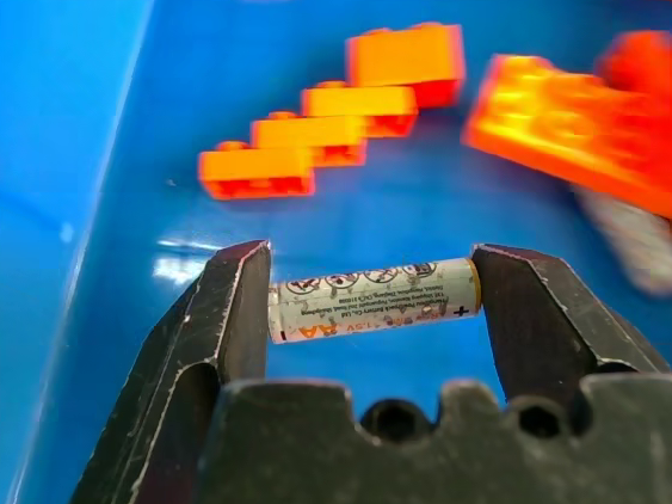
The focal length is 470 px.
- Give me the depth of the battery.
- Approximately 0.106 meters.
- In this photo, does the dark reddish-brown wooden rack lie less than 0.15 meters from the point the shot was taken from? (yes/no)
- I can't see the dark reddish-brown wooden rack here.
